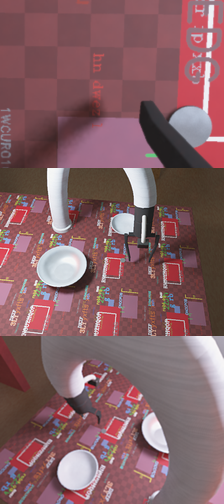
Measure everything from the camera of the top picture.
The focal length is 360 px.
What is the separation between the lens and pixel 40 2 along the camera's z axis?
17.3 centimetres

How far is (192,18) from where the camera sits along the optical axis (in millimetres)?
183

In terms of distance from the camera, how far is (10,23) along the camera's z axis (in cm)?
17.3

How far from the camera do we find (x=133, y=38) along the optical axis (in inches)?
7.16

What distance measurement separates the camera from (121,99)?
0.19m

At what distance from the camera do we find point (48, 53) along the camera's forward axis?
179 mm

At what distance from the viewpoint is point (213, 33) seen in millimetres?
186
